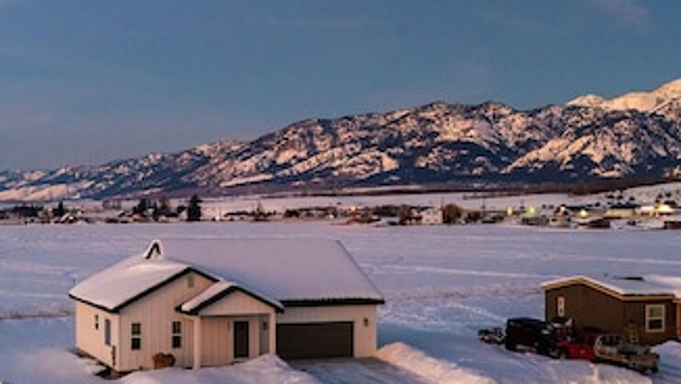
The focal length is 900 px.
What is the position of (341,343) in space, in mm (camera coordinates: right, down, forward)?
(26, 6509, 38437)

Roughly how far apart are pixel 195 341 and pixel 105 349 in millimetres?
4135

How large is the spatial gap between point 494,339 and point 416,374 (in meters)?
8.50

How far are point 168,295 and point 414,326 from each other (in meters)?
17.3

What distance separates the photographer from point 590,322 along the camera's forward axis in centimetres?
4450

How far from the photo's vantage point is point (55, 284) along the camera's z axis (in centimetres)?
6992

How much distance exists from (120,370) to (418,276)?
47018 mm

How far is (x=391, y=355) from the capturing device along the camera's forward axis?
124 feet

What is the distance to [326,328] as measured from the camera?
1506 inches

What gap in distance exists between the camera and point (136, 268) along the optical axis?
128ft

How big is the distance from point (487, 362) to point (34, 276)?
51750 millimetres

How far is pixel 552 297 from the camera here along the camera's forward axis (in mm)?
47142

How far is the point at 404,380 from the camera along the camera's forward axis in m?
33.7

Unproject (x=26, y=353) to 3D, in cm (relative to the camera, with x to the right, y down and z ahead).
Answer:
(-1359, 698, 3741)

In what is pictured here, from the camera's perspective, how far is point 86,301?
122 feet

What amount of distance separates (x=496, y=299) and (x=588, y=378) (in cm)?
2598

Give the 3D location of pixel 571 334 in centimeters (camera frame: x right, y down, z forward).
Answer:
(987, 620, 3955)

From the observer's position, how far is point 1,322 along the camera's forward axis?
154ft
